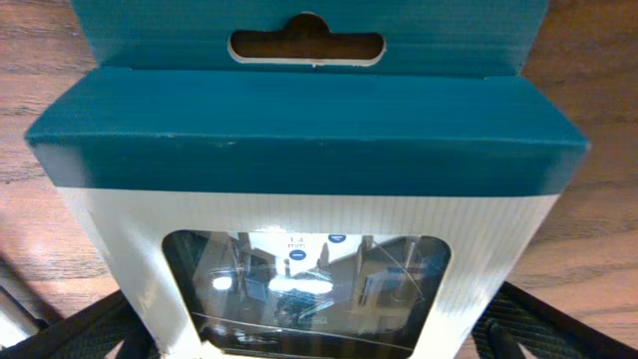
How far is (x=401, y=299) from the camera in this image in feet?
0.217

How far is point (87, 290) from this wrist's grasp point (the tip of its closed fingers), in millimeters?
73

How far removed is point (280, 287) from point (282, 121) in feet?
0.134

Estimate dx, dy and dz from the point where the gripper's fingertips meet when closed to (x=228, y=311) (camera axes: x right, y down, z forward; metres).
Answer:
(-0.019, -0.005, -0.023)

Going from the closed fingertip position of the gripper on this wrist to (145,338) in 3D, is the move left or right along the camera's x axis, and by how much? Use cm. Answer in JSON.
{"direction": "left", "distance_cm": 4.3}

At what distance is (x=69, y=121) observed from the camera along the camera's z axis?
0.043m

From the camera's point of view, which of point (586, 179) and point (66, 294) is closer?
point (586, 179)

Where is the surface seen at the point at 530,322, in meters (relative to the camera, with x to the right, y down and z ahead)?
(0.045, 0.031, 0.068)

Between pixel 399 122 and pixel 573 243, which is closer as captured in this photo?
pixel 399 122

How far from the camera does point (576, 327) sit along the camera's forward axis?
0.063 metres

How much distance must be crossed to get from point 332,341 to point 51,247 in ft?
0.266

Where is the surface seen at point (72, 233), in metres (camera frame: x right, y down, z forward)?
(-0.065, 0.015, 0.086)

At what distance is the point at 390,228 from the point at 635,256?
0.086 metres

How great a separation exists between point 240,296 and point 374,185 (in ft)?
0.140

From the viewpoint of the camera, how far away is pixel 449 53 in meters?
0.052

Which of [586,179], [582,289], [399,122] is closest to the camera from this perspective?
[399,122]

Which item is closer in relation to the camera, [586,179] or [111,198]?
[111,198]

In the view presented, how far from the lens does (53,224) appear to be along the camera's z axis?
8.4 cm

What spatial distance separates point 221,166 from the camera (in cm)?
4.4

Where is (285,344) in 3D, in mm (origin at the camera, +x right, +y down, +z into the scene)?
(-7, 40, 78)

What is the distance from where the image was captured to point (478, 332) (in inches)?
3.39

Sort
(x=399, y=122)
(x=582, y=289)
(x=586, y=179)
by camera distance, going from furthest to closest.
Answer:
1. (x=582, y=289)
2. (x=586, y=179)
3. (x=399, y=122)

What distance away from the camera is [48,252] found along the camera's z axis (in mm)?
91

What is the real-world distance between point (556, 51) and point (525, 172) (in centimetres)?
2.7

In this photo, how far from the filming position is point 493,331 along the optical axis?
8.0cm
